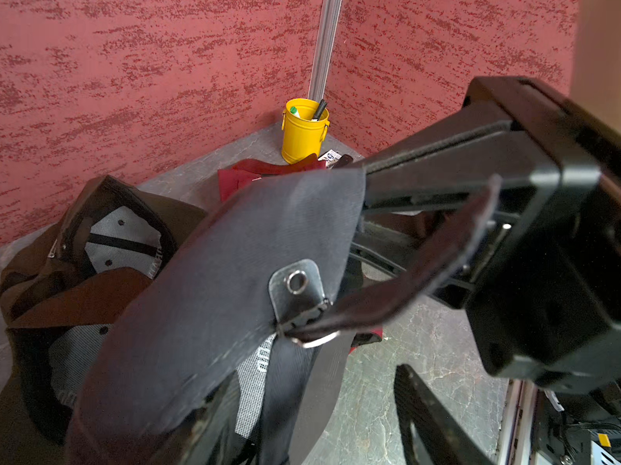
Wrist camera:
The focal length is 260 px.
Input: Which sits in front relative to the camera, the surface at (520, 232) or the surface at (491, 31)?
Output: the surface at (520, 232)
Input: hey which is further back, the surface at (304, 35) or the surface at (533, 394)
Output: the surface at (304, 35)
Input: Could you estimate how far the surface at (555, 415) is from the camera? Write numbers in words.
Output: three hundred seventy-four millimetres
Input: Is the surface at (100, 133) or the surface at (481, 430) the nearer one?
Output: the surface at (481, 430)
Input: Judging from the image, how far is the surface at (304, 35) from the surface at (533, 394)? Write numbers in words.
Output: eight hundred six millimetres
